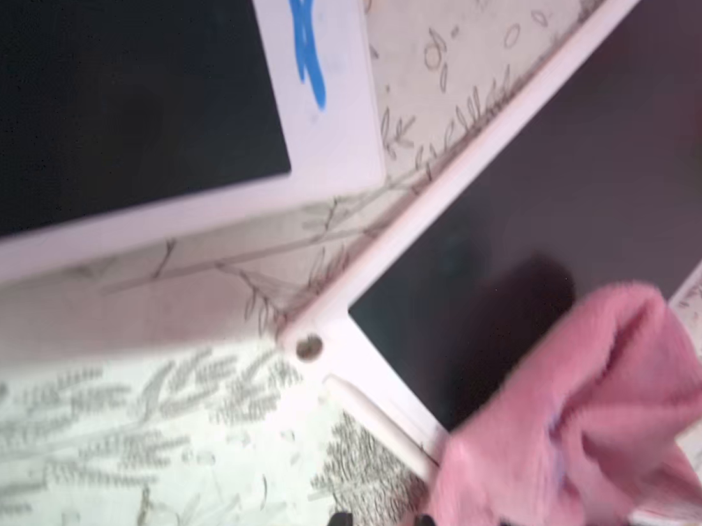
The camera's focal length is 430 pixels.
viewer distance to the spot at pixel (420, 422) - 161 mm
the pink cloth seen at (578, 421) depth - 154 mm
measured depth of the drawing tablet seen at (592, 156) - 158 mm
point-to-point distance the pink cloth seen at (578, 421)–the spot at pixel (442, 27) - 138 mm
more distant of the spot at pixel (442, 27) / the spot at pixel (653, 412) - the spot at pixel (653, 412)
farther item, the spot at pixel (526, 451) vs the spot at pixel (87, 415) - the spot at pixel (526, 451)
